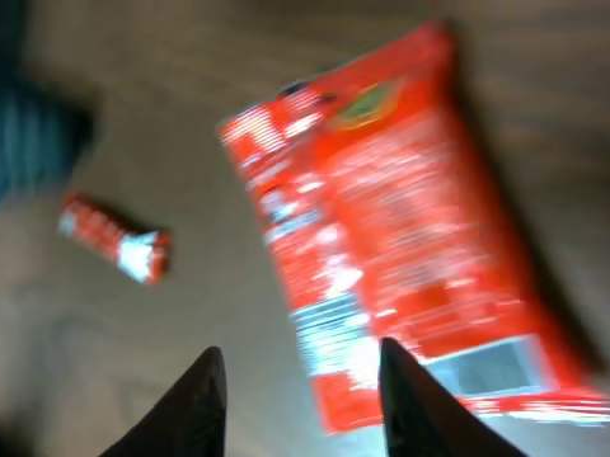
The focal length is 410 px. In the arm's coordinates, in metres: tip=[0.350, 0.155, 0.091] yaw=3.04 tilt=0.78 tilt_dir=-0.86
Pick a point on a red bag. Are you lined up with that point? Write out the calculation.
Red bag: pixel (393, 243)
Spot straight below the gripper: (406, 331)
Error right in the picture ≈ -0.004 m
Error up in the picture ≈ 0.034 m
Picture right, in the arm's axes = (cos(yaw), sin(yaw)) = (cos(3.04), sin(3.04)) = (-0.995, 0.101)
Picture up, in the arm's axes = (-sin(yaw), cos(yaw)) = (-0.101, -0.995)
Move = error right × picture right + error up × picture up = -0.004 × (-0.995, 0.101) + 0.034 × (-0.101, -0.995) = (0.001, -0.034) m
Goal = tip + move = (0.350, 0.155) + (0.001, -0.034) = (0.351, 0.121) m
Length of the move = √(0.001² + (-0.034)²) = 0.034 m
Lined up (within 0.02 m)? 0.034 ≥ 0.02, so no
